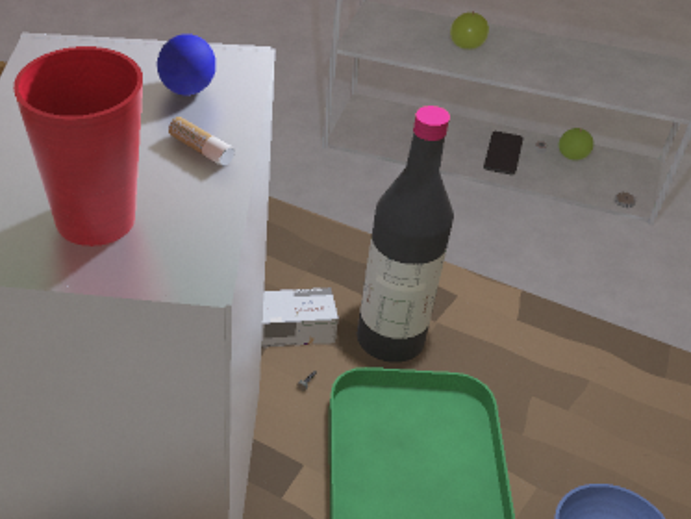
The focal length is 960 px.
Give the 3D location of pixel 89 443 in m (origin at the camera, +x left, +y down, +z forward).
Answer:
(0.177, 0.129, 0.650)

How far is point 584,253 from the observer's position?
217.7cm

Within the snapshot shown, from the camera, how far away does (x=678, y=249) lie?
2210mm

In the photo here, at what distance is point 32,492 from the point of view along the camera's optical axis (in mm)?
697

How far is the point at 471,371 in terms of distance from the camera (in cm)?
108.8

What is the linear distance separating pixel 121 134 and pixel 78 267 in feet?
0.30

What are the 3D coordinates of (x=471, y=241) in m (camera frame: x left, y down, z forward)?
(-0.265, -0.037, 2.172)

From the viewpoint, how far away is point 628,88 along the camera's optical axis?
7.069 ft

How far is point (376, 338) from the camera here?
1067mm

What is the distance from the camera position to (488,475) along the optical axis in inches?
38.86

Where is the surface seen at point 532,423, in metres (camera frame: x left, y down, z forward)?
(-0.190, 0.171, 1.044)

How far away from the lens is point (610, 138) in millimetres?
2488

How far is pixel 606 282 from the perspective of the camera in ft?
6.94
